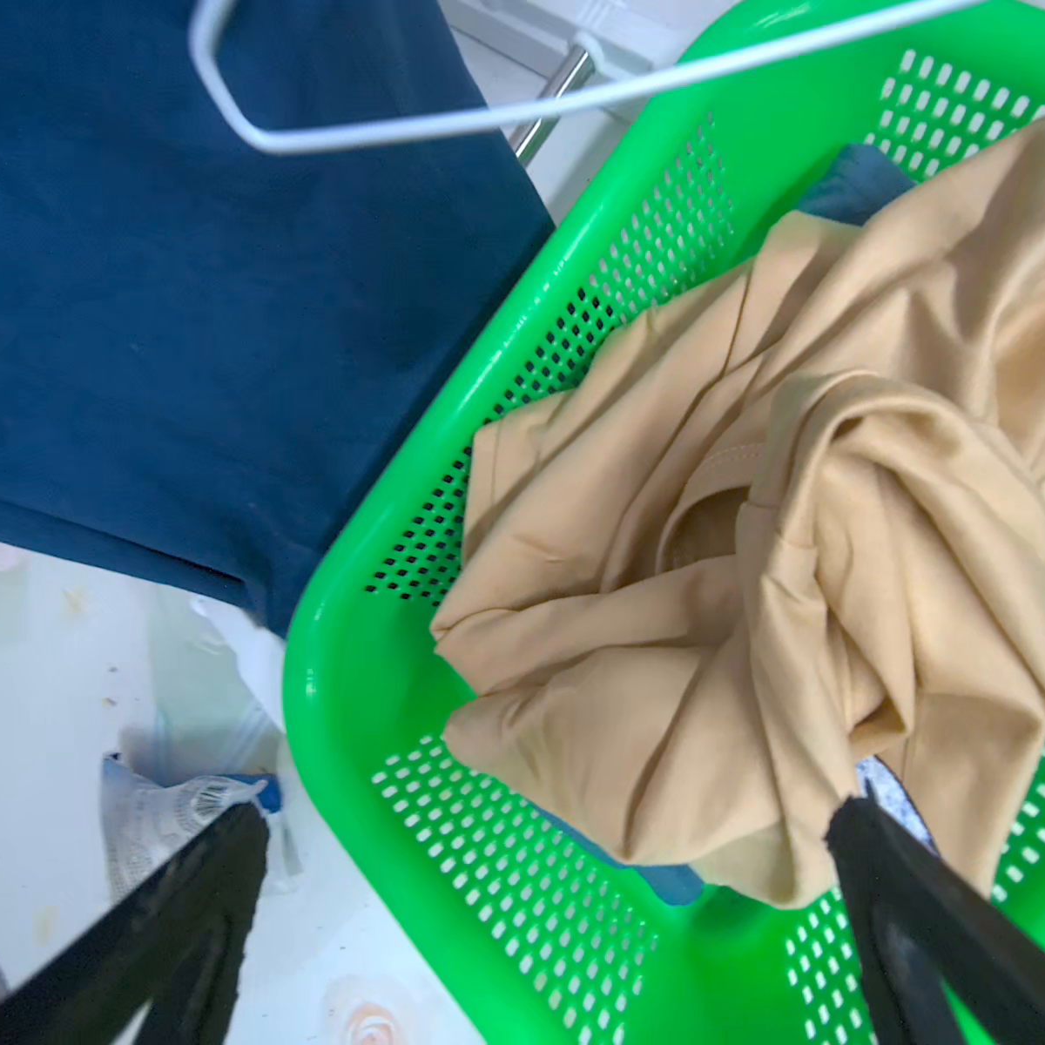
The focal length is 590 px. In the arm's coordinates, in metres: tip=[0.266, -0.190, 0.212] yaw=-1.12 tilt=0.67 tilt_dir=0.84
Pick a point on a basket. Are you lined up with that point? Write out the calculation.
Basket: pixel (374, 689)
Going straight down, the gripper lands at: (648, 716)
Error right in the image ≈ -0.128 m
Error up in the image ≈ -0.003 m
Image right, in the arm's axes = (cos(yaw), sin(yaw)) = (cos(-1.12), sin(-1.12)) = (0.436, -0.900)
Image up, in the arm's axes = (-sin(yaw), cos(yaw)) = (0.900, 0.436)
Move = error right × image right + error up × image up = -0.128 × (0.436, -0.900) + (-0.003) × (0.900, 0.436) = (-0.059, 0.114) m
New position = tip + move = (0.266, -0.190) + (-0.059, 0.114) = (0.207, -0.076) m
Distance to move = √((-0.059)² + 0.114²) = 0.128 m
Lined up (within 0.02 m)? 0.128 ≥ 0.02, so no
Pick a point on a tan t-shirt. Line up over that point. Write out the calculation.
Tan t-shirt: pixel (872, 454)
Going straight down, the gripper lands at: (648, 716)
Error right in the image ≈ 0.062 m
Error up in the image ≈ 0.069 m
Image right, in the arm's axes = (cos(yaw), sin(yaw)) = (cos(-1.12), sin(-1.12)) = (0.436, -0.900)
Image up, in the arm's axes = (-sin(yaw), cos(yaw)) = (0.900, 0.436)
Move = error right × image right + error up × image up = 0.062 × (0.436, -0.900) + 0.069 × (0.900, 0.436) = (0.089, -0.026) m
New position = tip + move = (0.266, -0.190) + (0.089, -0.026) = (0.355, -0.216) m
Distance to move = √(0.089² + (-0.026)²) = 0.093 m
Lined up before moving (within 0.02 m)? 0.093 ≥ 0.02, so no
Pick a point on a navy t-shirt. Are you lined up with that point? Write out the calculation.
Navy t-shirt: pixel (858, 185)
Going straight down, the gripper lands at: (648, 716)
Error right in the image ≈ 0.088 m
Error up in the image ≈ 0.203 m
Image right, in the arm's axes = (cos(yaw), sin(yaw)) = (cos(-1.12), sin(-1.12)) = (0.436, -0.900)
Image up, in the arm's axes = (-sin(yaw), cos(yaw)) = (0.900, 0.436)
Move = error right × image right + error up × image up = 0.088 × (0.436, -0.900) + 0.203 × (0.900, 0.436) = (0.221, 0.009) m
New position = tip + move = (0.266, -0.190) + (0.221, 0.009) = (0.487, -0.181) m
Distance to move = √(0.221² + 0.009²) = 0.221 m
Lined up (within 0.02 m)? 0.221 ≥ 0.02, so no
